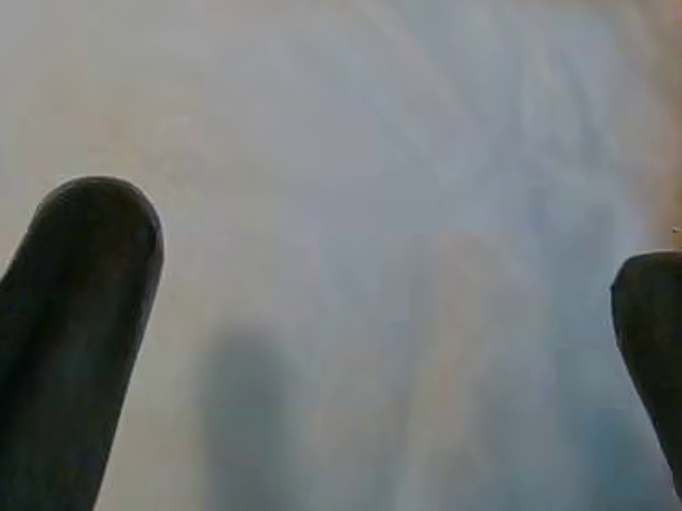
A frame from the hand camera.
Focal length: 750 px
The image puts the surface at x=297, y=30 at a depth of 22.0 cm.
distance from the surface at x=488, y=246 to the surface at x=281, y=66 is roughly 7.8 cm
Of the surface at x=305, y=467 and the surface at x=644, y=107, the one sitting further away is the surface at x=644, y=107.
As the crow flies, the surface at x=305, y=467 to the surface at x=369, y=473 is 1.5 cm.
